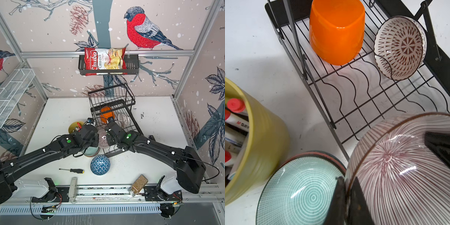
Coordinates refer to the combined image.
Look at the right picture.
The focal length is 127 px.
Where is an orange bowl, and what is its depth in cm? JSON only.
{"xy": [336, 31], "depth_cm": 22.3}
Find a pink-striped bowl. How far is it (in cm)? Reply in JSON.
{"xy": [401, 175], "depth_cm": 13.9}
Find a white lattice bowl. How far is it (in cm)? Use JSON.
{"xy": [399, 46], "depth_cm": 27.7}
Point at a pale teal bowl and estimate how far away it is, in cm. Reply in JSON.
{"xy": [301, 194], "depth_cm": 19.1}
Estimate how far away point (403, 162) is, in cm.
13.9
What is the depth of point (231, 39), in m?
0.286
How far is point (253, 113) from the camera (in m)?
0.106
